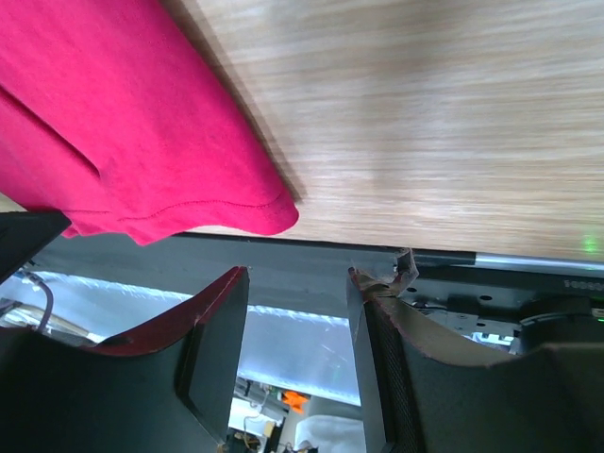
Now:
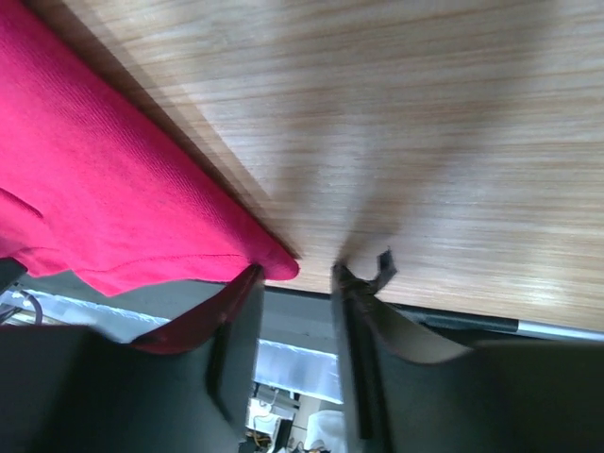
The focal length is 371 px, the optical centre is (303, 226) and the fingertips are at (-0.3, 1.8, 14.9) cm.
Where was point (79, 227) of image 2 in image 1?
[130, 177]
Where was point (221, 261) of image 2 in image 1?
[238, 211]
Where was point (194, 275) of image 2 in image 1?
[217, 221]
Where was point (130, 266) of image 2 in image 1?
[167, 212]
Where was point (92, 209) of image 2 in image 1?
[149, 153]
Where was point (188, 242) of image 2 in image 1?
[219, 185]
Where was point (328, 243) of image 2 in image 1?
[331, 183]
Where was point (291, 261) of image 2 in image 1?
[293, 207]
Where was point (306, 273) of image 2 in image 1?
[308, 219]
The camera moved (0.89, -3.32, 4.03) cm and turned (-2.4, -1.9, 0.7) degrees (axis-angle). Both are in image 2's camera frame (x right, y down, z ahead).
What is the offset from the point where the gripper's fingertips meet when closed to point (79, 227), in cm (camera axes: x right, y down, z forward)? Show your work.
In image 1: (130, 177)
Lens distortion: small
Corrected for the turn = (130, 177) rotated by (2.4, 1.9, -0.7) degrees = (143, 164)
Shift in x = 143 - 79 = 64 px
Pixels from centre = 143 - 303 = -160 px
Depth = (focal length × move right - pixels from centre × move ahead) / shift = (371 × 0.89 - (-160) × 4.03) / 64 = (330.19 - (-644.8)) / 64 = 974.99 / 64 = 15.2 cm
Right of the camera = (x - centre x) × depth / focal length = (79 - 303) × 15.2 / 371 = -9.2 cm
Down from the camera = (y - centre y) × depth / focal length = (227 - 226) × 15.2 / 371 = 0.0 cm
From the fingertips = (right, down, depth) - fingertips = (-9.2, 0.0, 15.2) - (-0.3, 1.8, 14.9) = (-8.9, -1.8, 0.3) cm
Between the fingers? no
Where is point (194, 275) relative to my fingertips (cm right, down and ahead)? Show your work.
In image 1: (217, 221)
Lens distortion: small
Corrected for the turn = (217, 221) rotated by (2.4, 1.9, -0.7) degrees = (230, 206)
Shift in y = 206 - 275 = -69 px
Pixels from centre = 206 - 226 = -20 px
Depth = (focal length × move down - pixels from centre × move ahead) / shift = (371 × (-3.32) - (-20) × 4.03) / (-69) = (-1231.72 - (-80.6)) / (-69) = -1151.12 / (-69) = 16.7 cm
Right of the camera = (x - centre x) × depth / focal length = (194 - 303) × 16.7 / 371 = -4.9 cm
Down from the camera = (y - centre y) × depth / focal length = (275 - 226) × 16.7 / 371 = 2.2 cm
From the fingertips = (right, down, depth) - fingertips = (-4.9, 2.2, 16.7) - (-0.3, 1.8, 14.9) = (-4.6, 0.4, 1.8) cm
Between the fingers? maybe
